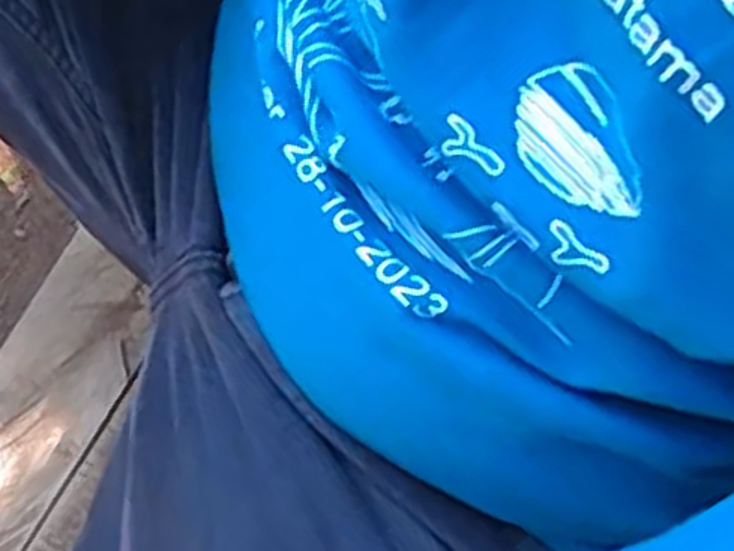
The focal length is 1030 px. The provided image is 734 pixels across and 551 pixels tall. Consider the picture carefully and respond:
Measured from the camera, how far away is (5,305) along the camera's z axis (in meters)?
0.664

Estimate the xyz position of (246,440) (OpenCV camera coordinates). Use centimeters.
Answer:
(-4.8, 6.6, 41.5)

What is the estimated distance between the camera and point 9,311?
2.180 feet

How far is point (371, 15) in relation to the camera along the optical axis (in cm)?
28.1

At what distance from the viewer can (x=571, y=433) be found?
33.5cm

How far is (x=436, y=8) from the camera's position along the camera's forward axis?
264 millimetres

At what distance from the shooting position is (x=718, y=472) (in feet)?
1.051

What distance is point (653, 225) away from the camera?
0.833 ft

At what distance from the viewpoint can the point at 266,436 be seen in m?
0.415

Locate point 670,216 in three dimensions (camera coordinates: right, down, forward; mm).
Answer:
(59, -10, 249)

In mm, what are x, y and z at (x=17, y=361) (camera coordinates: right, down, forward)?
(-221, 52, 634)

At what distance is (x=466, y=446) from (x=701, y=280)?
0.395 feet

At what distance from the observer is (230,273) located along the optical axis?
41.5 centimetres
